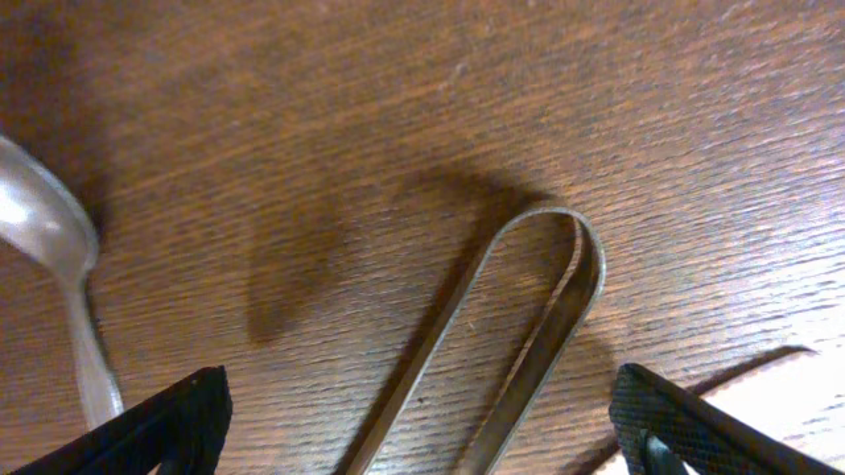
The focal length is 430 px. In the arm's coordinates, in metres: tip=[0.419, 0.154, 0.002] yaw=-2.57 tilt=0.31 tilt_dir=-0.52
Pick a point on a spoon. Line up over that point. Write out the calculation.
Spoon: pixel (45, 224)
Where the gripper would land: (426, 366)
Gap right in the picture ≈ -0.099 m
Gap up in the picture ≈ 0.033 m
Picture right, in the arm's axes = (cos(yaw), sin(yaw)) = (cos(-2.57), sin(-2.57)) = (-0.841, -0.541)
Picture up, in the arm's axes = (-sin(yaw), cos(yaw)) = (0.541, -0.841)
Move = gap right * picture right + gap up * picture up = -0.099 * (-0.841, -0.541) + 0.033 * (0.541, -0.841) = (0.101, 0.026) m
Goal = tip + move = (0.419, 0.154) + (0.101, 0.026) = (0.520, 0.180) m
Length of the move = sqrt(0.101^2 + 0.026^2) = 0.104 m
Already lined up (within 0.02 m)? 0.104 >= 0.02, so no
